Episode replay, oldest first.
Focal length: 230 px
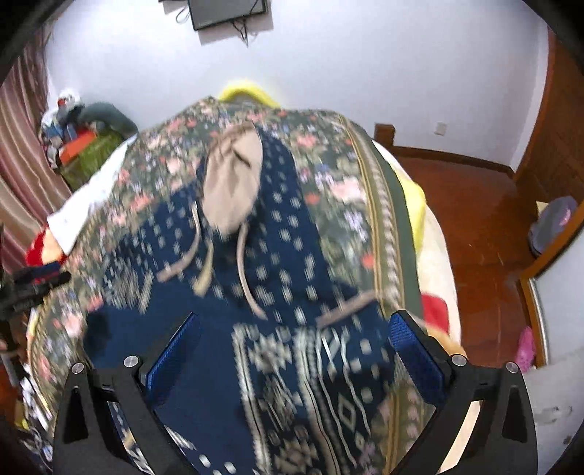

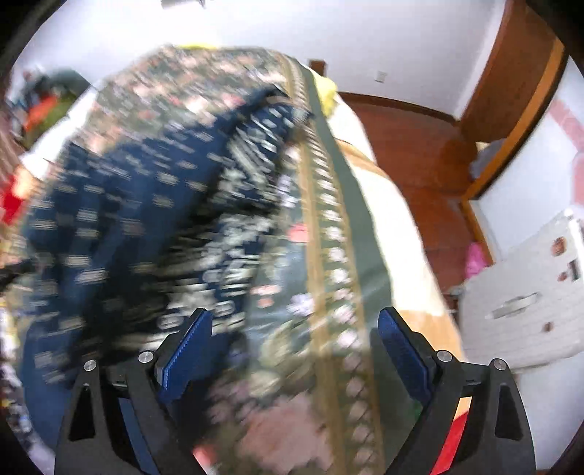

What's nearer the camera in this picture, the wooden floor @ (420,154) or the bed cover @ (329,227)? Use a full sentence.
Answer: In the depth comparison of the wooden floor @ (420,154) and the bed cover @ (329,227), the closer one is the bed cover.
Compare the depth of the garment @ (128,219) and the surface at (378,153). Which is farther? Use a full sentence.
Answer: Between the surface at (378,153) and the garment @ (128,219), the one that lies farther from the camera is the surface at (378,153).
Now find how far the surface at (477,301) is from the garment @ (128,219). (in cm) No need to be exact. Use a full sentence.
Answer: As the crow flies, the garment @ (128,219) to the surface at (477,301) is 93 cm.
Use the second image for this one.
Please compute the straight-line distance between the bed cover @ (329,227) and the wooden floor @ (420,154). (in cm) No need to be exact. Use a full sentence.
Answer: The 3D distance between the bed cover @ (329,227) and the wooden floor @ (420,154) comes to 138 cm.
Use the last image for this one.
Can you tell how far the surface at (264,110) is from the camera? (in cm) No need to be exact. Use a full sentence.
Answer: The camera sees the surface at (264,110) at a depth of 23 cm.
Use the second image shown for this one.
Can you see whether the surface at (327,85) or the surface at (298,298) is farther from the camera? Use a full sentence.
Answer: Given the surface at (327,85) and the surface at (298,298), the farther one from the lens is the surface at (327,85).
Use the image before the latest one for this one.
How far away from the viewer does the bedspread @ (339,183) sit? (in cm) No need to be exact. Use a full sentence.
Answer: Seen from the camera, the bedspread @ (339,183) lies at a depth of 34 cm.
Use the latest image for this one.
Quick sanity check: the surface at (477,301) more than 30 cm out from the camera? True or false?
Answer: True.
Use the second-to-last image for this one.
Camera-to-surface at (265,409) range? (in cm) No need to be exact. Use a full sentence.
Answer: From where the picture was taken, the surface at (265,409) is about 16 cm away.
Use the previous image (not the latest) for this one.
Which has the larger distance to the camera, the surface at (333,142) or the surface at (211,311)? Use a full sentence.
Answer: Measured from the camera, the farther of the surface at (333,142) and the surface at (211,311) is the surface at (333,142).
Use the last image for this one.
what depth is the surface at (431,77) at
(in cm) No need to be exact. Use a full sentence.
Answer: The photo places the surface at (431,77) at a depth of 115 cm.
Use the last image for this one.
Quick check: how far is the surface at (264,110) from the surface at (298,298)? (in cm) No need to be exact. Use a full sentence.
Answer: The actual distance between the surface at (264,110) and the surface at (298,298) is close to 22 cm.
